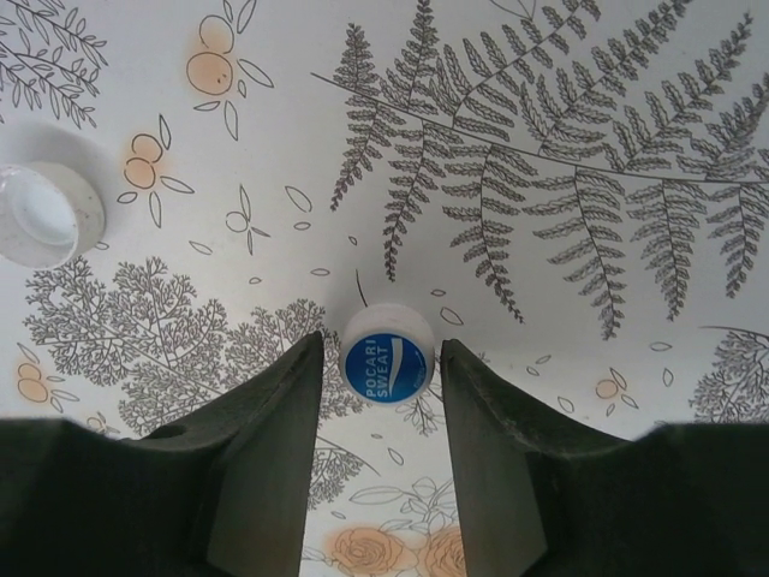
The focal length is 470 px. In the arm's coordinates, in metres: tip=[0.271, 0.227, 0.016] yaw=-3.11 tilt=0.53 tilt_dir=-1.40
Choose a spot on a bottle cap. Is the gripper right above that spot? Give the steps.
Bottle cap: pixel (388, 341)
Spot straight below the gripper: (381, 347)
Offset right in the image ~ 0.003 m
Offset up in the image ~ 0.008 m
Image right, in the arm's axes = (cos(yaw), sin(yaw)) = (cos(-3.11), sin(-3.11)) = (-1.000, -0.032)
Image up, in the arm's axes = (-sin(yaw), cos(yaw)) = (0.032, -1.000)
Move = offset right * image right + offset up * image up = 0.003 * (-1.000, -0.032) + 0.008 * (0.032, -1.000) = (-0.003, -0.008) m
Goal = tip + move = (0.271, 0.227) + (-0.003, -0.008) = (0.268, 0.219) m
Length of the move = sqrt((-0.003)**2 + (-0.008)**2) = 0.009 m
Lined up (within 0.02 m)? 0.009 < 0.02, so yes
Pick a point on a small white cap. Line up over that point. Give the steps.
Small white cap: pixel (52, 210)
Spot straight below the gripper: (381, 347)
Offset right in the image ~ -0.097 m
Offset up in the image ~ 0.043 m
Image right, in the arm's axes = (cos(yaw), sin(yaw)) = (cos(-3.11), sin(-3.11)) = (-1.000, -0.032)
Image up, in the arm's axes = (-sin(yaw), cos(yaw)) = (0.032, -1.000)
Move = offset right * image right + offset up * image up = -0.097 * (-1.000, -0.032) + 0.043 * (0.032, -1.000) = (0.098, -0.040) m
Goal = tip + move = (0.271, 0.227) + (0.098, -0.040) = (0.369, 0.187) m
Length of the move = sqrt(0.098**2 + (-0.040)**2) = 0.106 m
Lined up already (within 0.02 m)? 0.106 >= 0.02, so no
